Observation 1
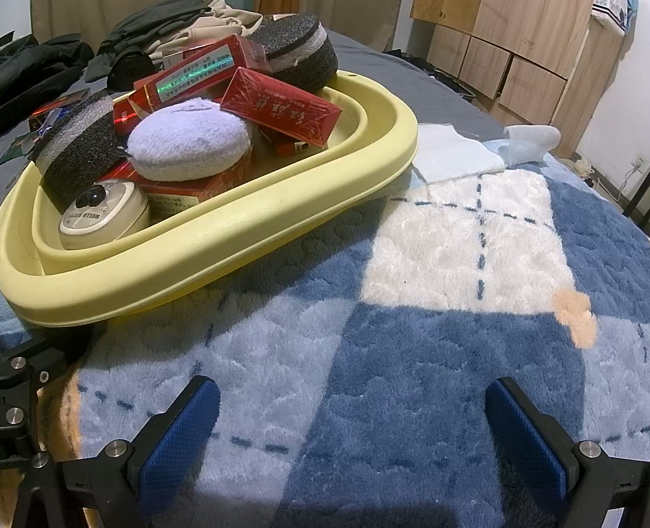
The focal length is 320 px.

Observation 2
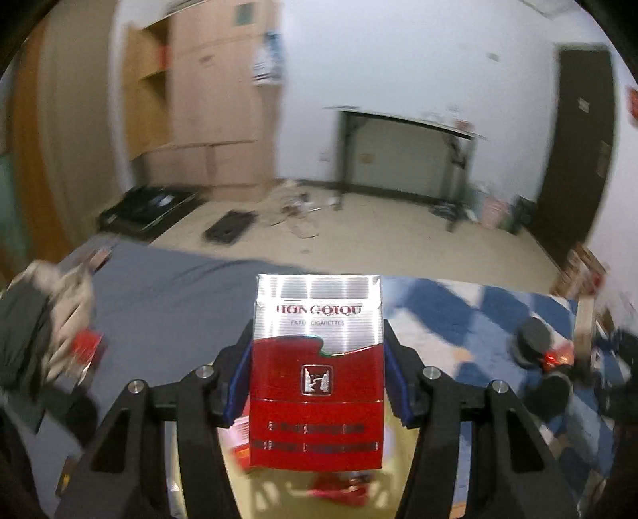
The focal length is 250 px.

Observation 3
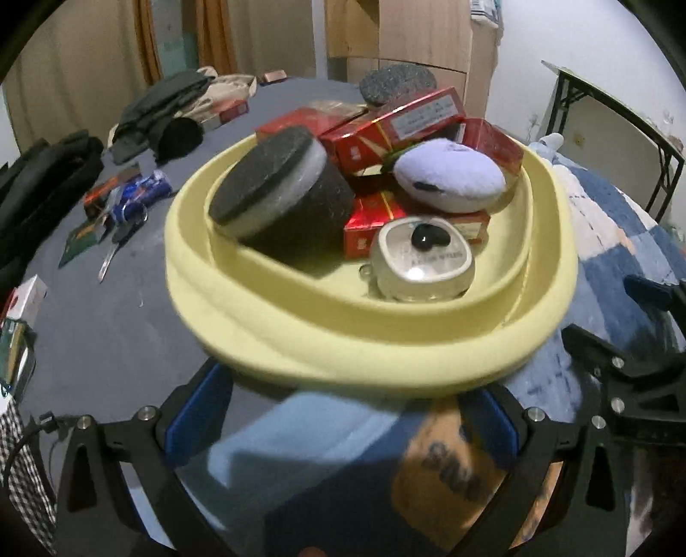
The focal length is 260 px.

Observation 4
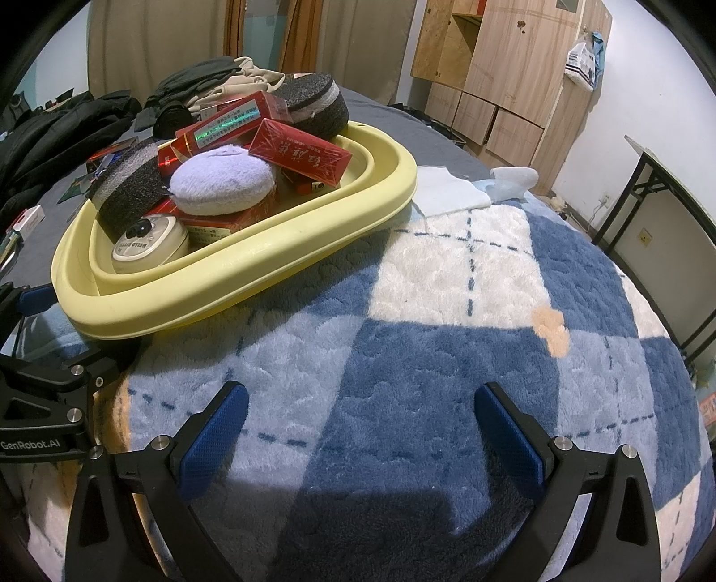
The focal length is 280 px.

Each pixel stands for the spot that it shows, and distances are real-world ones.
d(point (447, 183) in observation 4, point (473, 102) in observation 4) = 174.9 cm
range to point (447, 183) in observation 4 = 20.6 cm
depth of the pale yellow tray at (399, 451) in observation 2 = 17.8 cm
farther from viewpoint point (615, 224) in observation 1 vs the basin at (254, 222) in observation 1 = point (615, 224) in observation 1
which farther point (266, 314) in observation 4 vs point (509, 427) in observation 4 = point (266, 314) in observation 4
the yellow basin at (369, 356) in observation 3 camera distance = 7.2 cm
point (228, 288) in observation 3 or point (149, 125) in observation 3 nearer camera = point (228, 288) in observation 3
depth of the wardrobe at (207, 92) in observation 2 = 118.6 cm
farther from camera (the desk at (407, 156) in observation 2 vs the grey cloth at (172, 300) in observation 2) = the desk
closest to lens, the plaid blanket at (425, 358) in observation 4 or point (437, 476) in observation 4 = point (437, 476) in observation 4
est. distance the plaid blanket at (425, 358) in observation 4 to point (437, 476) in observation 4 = 5.1 cm
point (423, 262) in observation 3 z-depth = 9.8 cm
